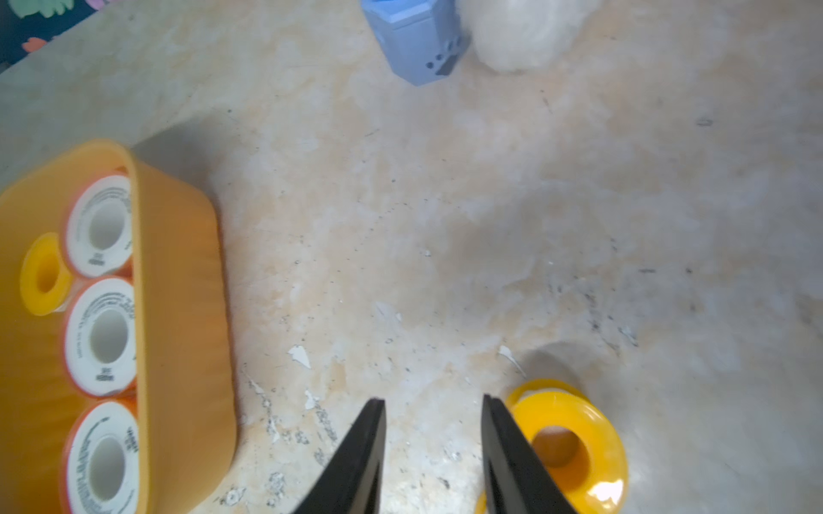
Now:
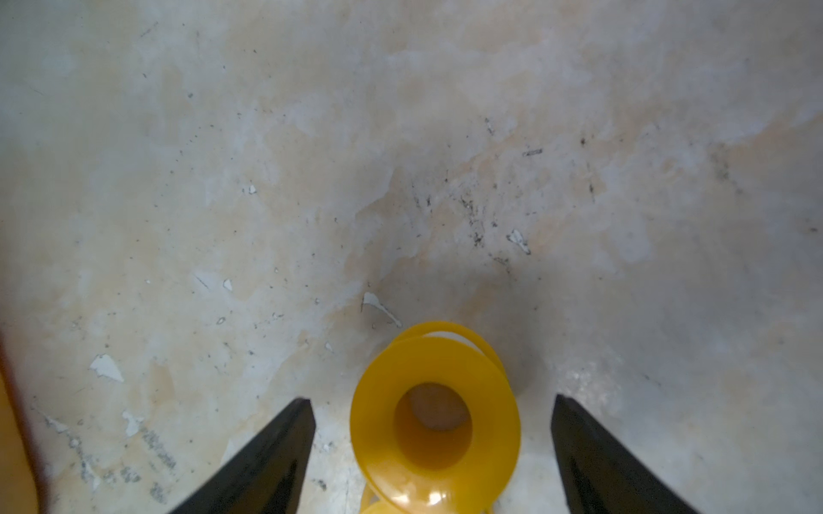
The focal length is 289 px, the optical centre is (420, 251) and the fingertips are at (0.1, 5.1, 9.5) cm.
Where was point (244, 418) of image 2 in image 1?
[394, 417]
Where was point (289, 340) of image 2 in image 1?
[438, 367]
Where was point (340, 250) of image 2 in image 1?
[486, 310]
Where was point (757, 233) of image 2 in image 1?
out of view
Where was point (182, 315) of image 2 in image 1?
[361, 331]
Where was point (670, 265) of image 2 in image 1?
[755, 381]
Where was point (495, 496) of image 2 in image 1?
out of view
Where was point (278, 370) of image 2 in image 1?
[426, 387]
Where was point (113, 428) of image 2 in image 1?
[296, 400]
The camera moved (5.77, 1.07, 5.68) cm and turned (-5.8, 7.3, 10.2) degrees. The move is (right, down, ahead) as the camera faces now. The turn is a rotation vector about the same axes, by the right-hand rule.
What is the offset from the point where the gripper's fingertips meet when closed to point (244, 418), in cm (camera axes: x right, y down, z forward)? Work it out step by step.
Same point in image 1: (394, 417)
Lens distortion: small
Without the rotation = (394, 417) rotated by (5.8, -7.3, -10.2) degrees = (385, 387)
Disparity in x = 385 - 244 = 141 px
Pixels from centre = 385 - 420 = -35 px
Depth = (focal length * move right - pixels from centre * move ahead) / disparity = (289 * 5.77 - (-35) * 5.68) / 141 = (1667.53 - (-198.8)) / 141 = 1866.33 / 141 = 13.2 cm
Right of the camera ~ -8.1 cm
Down from the camera ~ 7.1 cm
From the fingertips = (right, down, depth) - fingertips = (-8.1, 7.1, 13.2) - (0.1, 5.1, 9.5) = (-8.2, 2.0, 3.7) cm
Would closing now pinch that exact spot? no
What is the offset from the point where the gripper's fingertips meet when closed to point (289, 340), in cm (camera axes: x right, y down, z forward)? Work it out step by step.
Same point in image 1: (438, 367)
Lens distortion: small
Without the rotation = (438, 367) rotated by (5.8, -7.3, -10.2) degrees = (418, 332)
Disparity in x = 418 - 289 = 129 px
Pixels from centre = 418 - 420 = -2 px
Depth = (focal length * move right - pixels from centre * move ahead) / disparity = (289 * 5.77 - (-2) * 5.68) / 129 = (1667.53 - (-11.36)) / 129 = 1678.89 / 129 = 13.0 cm
Right of the camera ~ -5.9 cm
Down from the camera ~ 3.8 cm
From the fingertips = (right, down, depth) - fingertips = (-5.9, 3.8, 13.0) - (0.1, 5.1, 9.5) = (-6.0, -1.3, 3.5) cm
Would closing now pinch that exact spot? no
